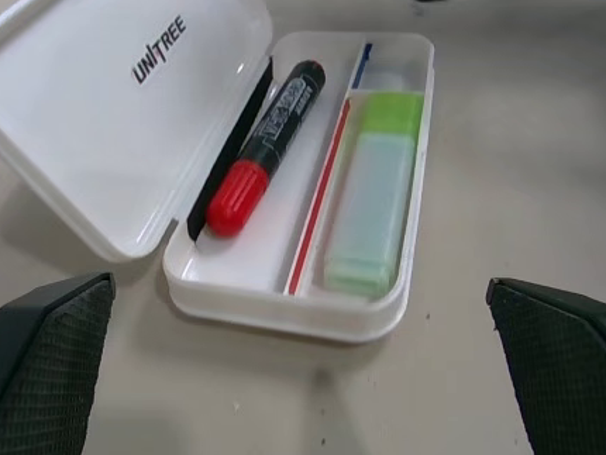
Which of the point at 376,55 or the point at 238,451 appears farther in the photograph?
the point at 376,55

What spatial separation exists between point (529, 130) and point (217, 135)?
0.144 meters

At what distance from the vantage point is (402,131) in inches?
9.54

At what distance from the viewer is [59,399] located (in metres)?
0.073

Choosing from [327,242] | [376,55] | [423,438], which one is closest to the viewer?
[423,438]

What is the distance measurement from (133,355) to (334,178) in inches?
4.39

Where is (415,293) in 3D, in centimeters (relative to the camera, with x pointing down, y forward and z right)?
(2.4, 20.1, 4.0)

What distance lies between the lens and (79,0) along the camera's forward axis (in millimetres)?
191

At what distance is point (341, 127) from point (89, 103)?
0.117 metres

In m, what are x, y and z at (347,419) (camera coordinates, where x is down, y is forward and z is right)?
(0.059, 0.169, 0.014)

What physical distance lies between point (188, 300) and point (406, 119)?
0.407 feet

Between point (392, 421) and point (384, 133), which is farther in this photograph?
point (384, 133)

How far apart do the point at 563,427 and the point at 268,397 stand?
0.110 meters

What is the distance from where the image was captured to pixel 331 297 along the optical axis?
0.202 metres

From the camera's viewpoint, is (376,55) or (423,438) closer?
(423,438)

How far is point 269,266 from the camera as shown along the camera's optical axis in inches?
8.42

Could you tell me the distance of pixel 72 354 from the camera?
79 millimetres

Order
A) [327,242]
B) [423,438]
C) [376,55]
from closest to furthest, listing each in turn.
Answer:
1. [423,438]
2. [327,242]
3. [376,55]

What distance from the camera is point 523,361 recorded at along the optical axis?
3.68 inches

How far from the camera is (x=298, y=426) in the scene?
0.552ft

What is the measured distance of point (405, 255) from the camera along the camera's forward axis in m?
0.191

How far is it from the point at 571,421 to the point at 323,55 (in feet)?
0.909

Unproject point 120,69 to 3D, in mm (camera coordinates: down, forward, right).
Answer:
(-59, 205, -68)
